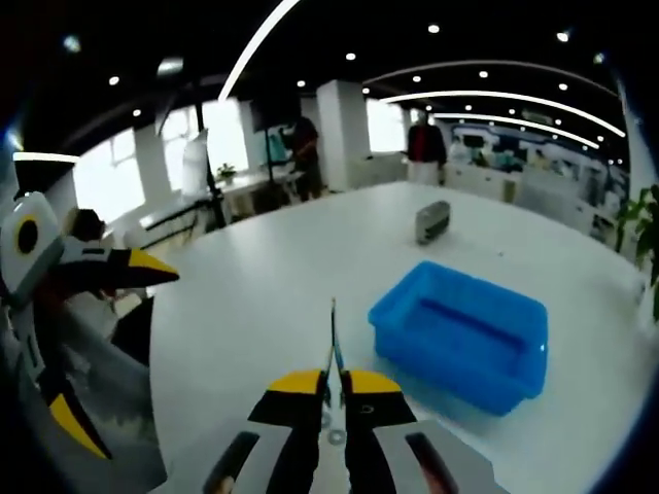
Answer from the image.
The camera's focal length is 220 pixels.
Say how far the spot at pixel (383, 81) is from the spot at pixel (181, 341).
(a) 2.89 m
(b) 18.48 m
(c) 5.36 m
(d) 9.95 m

c

Say how far the spot at pixel (457, 177) is from the container at (460, 333).
(a) 8.60 m
(b) 2.68 m
(c) 4.80 m

b

Say how far the spot at pixel (249, 303) is from the spot at pixel (165, 217).
(a) 0.84 m
(b) 0.52 m

b

Say how far the spot at pixel (166, 169) is from the spot at pixel (360, 150).
(a) 3.83 m
(b) 0.88 m
(c) 1.84 m

a

Which is closer to where the photo was taken from, the spot at pixel (457, 177) or the container at (460, 333)?
(a) the container at (460, 333)
(b) the spot at pixel (457, 177)

a

Estimate how far from the lens the spot at pixel (249, 303) is.
(a) 0.30 m
(b) 0.19 m
(c) 0.12 m
(d) 0.08 m

a

Which is further into the scene, the spot at pixel (166, 169) or the spot at pixel (383, 81)?
(a) the spot at pixel (166, 169)
(b) the spot at pixel (383, 81)

b

How far does the spot at pixel (181, 341) lie from the point of view of this shot?
(a) 0.06 m
(b) 0.23 m
(c) 0.12 m

b

